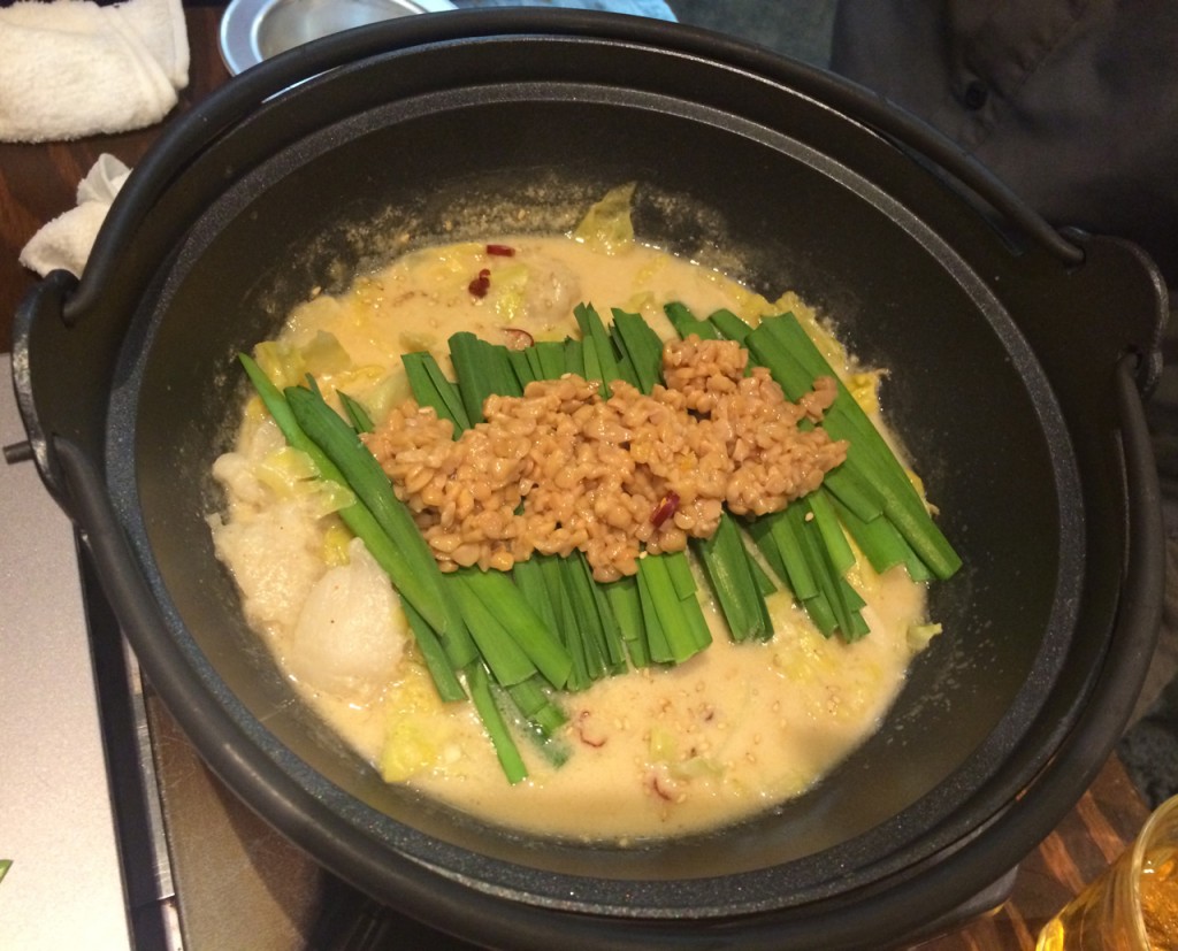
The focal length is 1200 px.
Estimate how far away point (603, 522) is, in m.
0.301
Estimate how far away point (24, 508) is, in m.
0.313
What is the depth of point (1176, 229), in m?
0.347
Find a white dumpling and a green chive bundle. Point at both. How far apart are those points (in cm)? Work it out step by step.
White dumpling: at (349, 630), depth ≈ 27.8 cm
Green chive bundle: at (559, 592), depth ≈ 29.6 cm
Gap in the image plane ≈ 4.9 cm
Depth gap = 29.6 - 27.8 = 1.8 cm
Total distance = √(gap in the image plane² + depth gap²) = √(4.9² + 1.8²) = 5.2 cm
